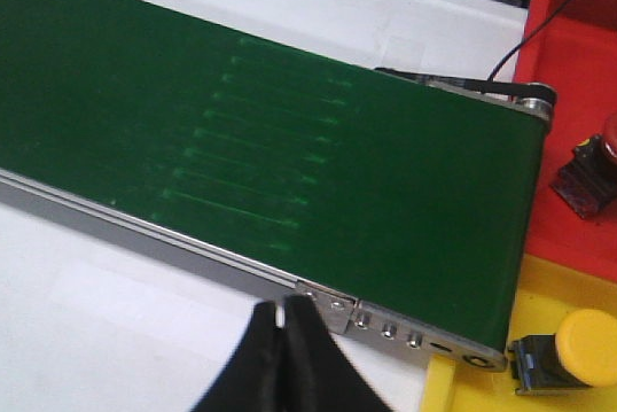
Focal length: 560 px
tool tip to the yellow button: 8.7 in
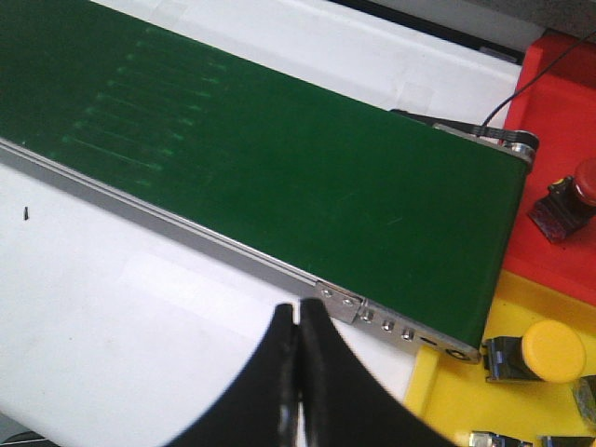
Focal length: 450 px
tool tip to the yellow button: 9.0 in
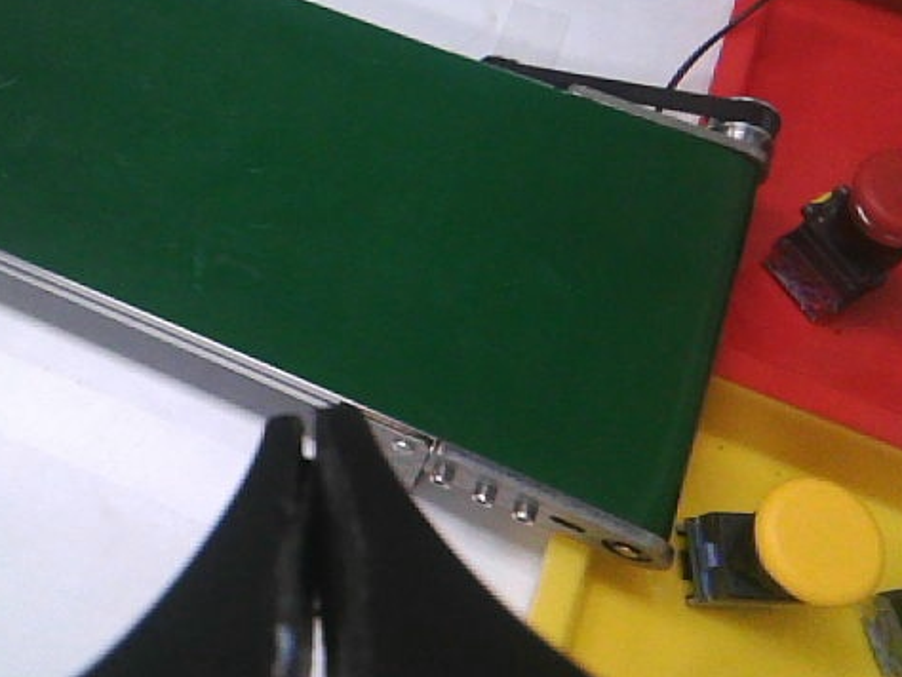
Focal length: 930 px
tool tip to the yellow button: 9.0 in
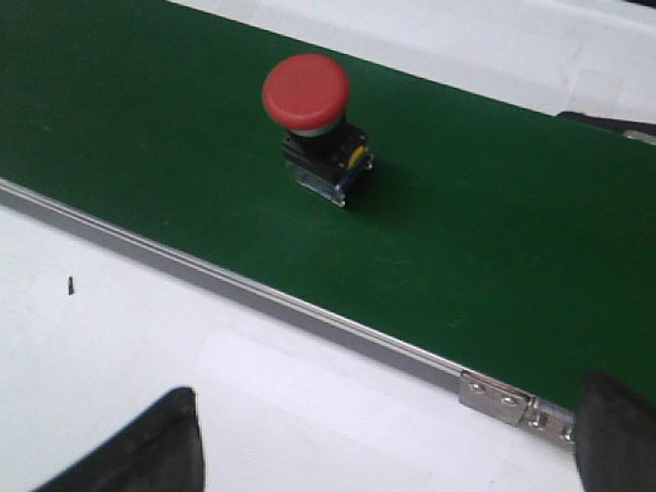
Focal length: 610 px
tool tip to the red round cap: 6.8 in
